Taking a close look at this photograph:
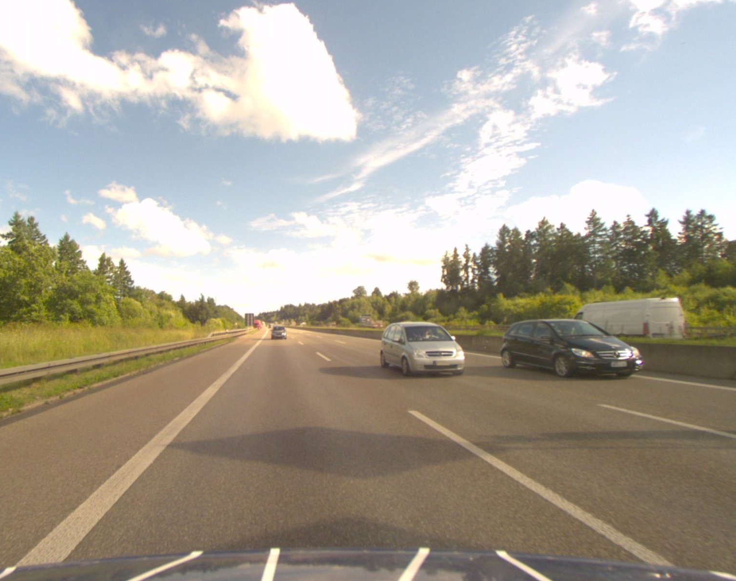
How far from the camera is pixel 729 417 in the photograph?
27.7 feet

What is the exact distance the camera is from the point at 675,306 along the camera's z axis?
2399cm

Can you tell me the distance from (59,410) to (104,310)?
74.2 metres

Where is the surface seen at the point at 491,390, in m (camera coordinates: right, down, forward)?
(2.82, 2.46, 11.39)

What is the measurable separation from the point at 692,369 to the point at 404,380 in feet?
23.6

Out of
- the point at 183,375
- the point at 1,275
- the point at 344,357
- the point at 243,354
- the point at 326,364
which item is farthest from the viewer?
the point at 1,275

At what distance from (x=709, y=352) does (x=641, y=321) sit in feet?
44.8

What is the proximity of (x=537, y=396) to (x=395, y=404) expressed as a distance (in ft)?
10.7

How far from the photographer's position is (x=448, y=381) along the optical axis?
12840mm

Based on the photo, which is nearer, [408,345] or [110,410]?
[110,410]

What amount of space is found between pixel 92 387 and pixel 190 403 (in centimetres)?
381

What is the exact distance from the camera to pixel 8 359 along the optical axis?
13026 millimetres

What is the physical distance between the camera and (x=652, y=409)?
30.0ft

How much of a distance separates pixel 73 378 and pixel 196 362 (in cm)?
807

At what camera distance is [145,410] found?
26.5 ft

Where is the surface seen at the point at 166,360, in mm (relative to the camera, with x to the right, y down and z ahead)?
(-8996, 3063, 17943)

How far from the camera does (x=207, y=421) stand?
283 inches

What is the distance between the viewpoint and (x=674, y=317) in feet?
78.5

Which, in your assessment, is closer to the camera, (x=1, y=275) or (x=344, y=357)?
(x=344, y=357)

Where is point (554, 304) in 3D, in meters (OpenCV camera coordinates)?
(22.40, 2.11, 62.21)

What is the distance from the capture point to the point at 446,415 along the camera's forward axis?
8.29 metres

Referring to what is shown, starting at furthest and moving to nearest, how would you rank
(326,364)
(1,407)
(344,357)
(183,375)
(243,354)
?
(243,354), (344,357), (326,364), (183,375), (1,407)

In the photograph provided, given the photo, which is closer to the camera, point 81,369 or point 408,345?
point 81,369
